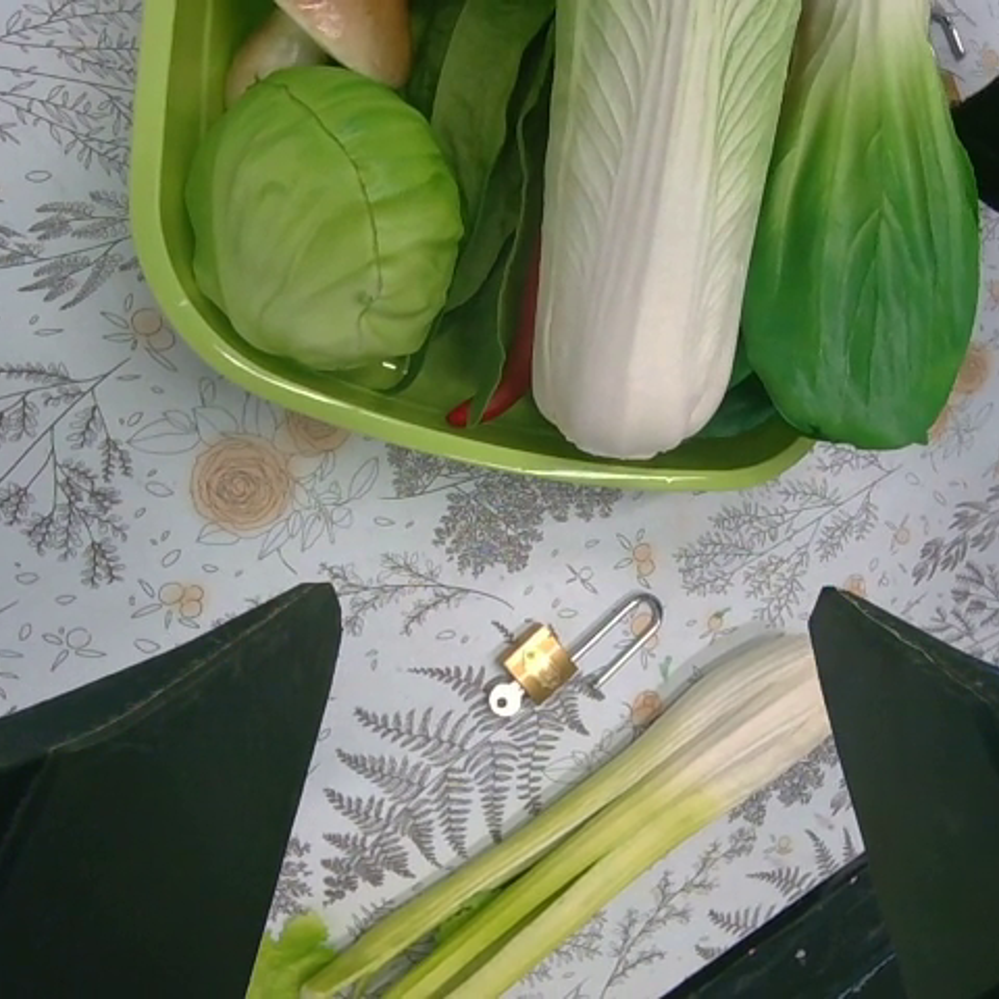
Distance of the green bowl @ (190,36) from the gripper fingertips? 0.237 metres.
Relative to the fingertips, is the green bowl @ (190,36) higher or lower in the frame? Higher.
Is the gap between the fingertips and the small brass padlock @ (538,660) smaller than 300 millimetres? Yes.
